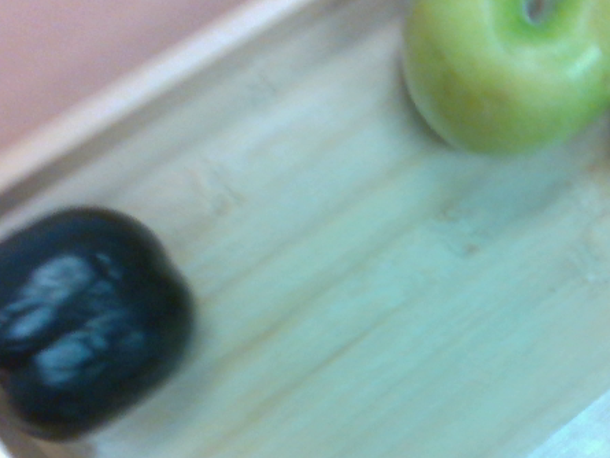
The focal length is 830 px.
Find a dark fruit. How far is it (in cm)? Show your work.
Position in the image: (69, 318)
Edges: (15, 233), (131, 398)
Apparent size = √((131 - 15)² + (398 - 233)²) = 202 px
Real size ≈ 5.4 cm
Distance = focal length · real size / apparent size = 830 · 5.4 / 202 = 22.2 cm
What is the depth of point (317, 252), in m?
0.266
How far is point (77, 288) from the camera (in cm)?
21.9
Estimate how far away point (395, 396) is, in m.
0.269
